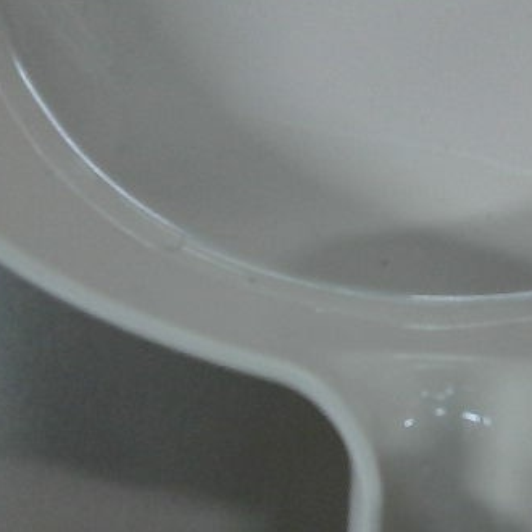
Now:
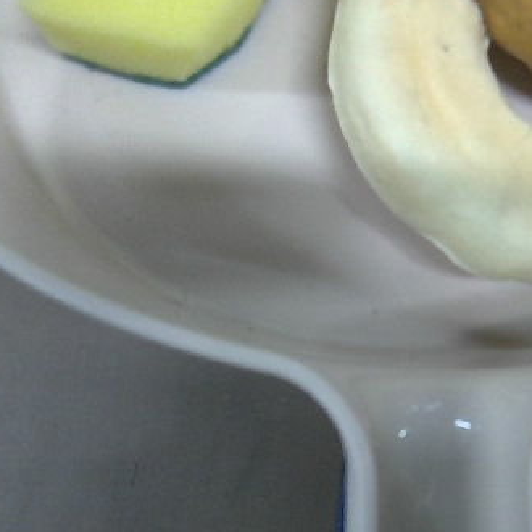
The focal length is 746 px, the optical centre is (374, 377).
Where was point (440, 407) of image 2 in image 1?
moved
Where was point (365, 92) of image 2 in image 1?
out of view
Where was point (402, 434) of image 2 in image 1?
moved
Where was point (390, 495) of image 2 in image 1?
moved
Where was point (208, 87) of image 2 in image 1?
out of view
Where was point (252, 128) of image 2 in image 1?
out of view
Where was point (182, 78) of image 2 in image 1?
out of view
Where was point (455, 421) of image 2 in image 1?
moved
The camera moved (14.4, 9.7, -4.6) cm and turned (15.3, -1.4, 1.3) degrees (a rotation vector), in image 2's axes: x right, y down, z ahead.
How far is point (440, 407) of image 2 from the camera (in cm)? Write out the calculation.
Same point in image 1: it moved, so can't triangulate
Estimated depth ≈ 12.2 cm
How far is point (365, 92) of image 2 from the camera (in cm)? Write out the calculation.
Same point in image 1: out of view, so can't triangulate
Estimated depth ≈ 15.6 cm
